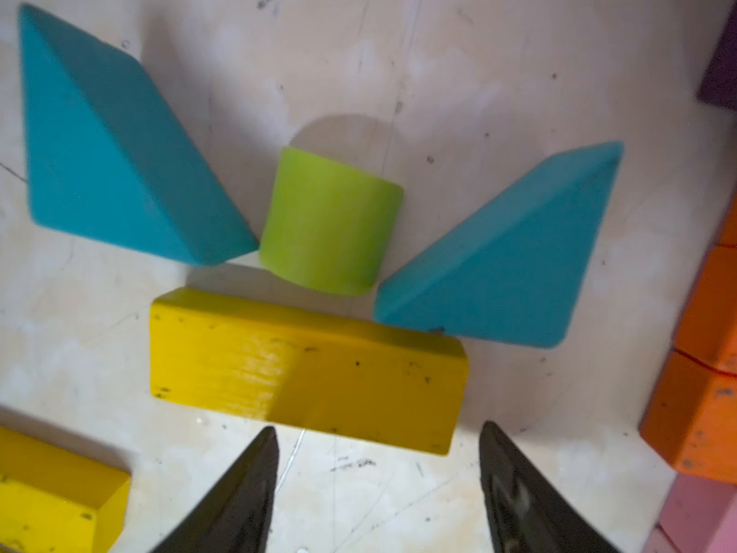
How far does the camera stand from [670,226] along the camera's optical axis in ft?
0.28

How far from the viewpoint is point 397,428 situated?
0.292ft

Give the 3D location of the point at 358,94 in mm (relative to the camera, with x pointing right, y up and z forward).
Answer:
(-3, 47, 85)

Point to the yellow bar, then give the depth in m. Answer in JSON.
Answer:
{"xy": [308, 371], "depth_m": 0.088}

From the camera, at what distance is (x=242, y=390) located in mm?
91

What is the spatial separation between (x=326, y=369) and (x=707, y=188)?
115mm

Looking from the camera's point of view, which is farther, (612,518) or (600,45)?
(612,518)

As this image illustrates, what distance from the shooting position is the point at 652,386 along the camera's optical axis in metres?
0.10

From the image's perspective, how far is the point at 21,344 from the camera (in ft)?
0.37

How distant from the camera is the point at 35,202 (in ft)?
0.23

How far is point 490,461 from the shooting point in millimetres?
94

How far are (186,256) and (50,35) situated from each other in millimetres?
47

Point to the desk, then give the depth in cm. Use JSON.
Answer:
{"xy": [360, 71], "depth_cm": 8.4}

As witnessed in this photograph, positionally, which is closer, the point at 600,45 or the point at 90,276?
the point at 600,45

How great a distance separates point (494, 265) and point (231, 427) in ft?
0.34

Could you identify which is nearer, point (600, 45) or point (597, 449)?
point (600, 45)

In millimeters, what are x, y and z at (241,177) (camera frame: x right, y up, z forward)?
(-38, 27, 92)

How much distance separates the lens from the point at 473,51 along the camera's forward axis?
81mm

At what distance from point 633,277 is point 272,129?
112 millimetres
